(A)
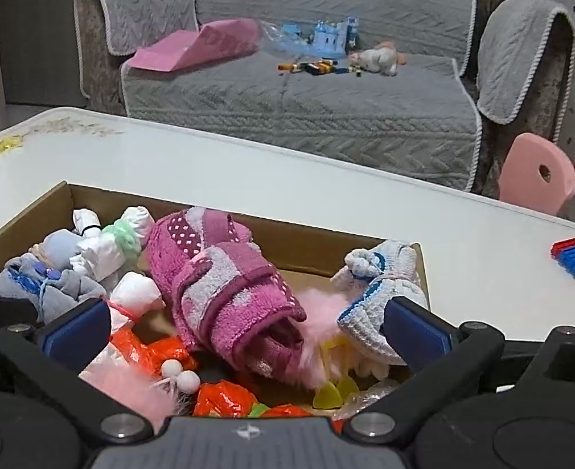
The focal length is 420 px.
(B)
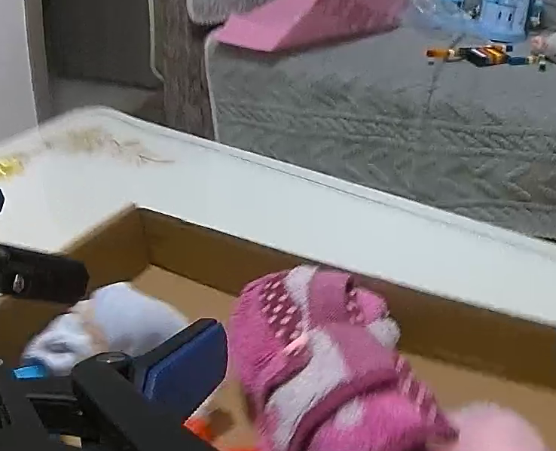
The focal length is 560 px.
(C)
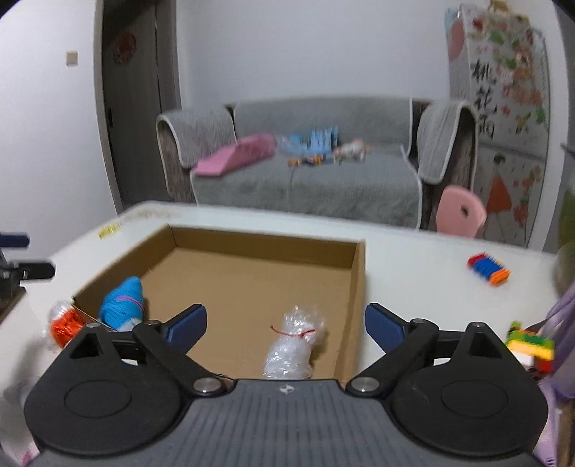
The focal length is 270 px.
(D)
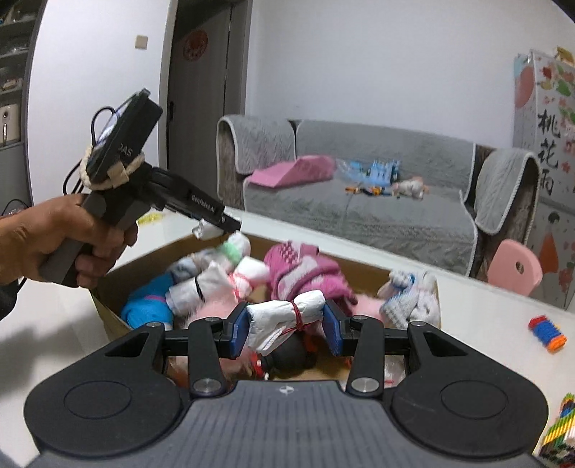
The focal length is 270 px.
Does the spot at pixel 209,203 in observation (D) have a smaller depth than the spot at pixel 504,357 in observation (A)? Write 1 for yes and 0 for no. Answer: 0
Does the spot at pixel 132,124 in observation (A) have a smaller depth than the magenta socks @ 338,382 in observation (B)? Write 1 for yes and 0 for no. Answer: 0
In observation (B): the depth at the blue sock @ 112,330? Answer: ~284 mm.
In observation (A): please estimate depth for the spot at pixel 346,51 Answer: ~1454 mm.
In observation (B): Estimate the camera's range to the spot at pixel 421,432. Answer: ~182 mm.
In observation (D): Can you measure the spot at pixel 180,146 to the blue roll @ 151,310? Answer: ~2541 mm.
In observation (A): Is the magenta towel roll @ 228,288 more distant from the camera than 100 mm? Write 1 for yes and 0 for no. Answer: 1
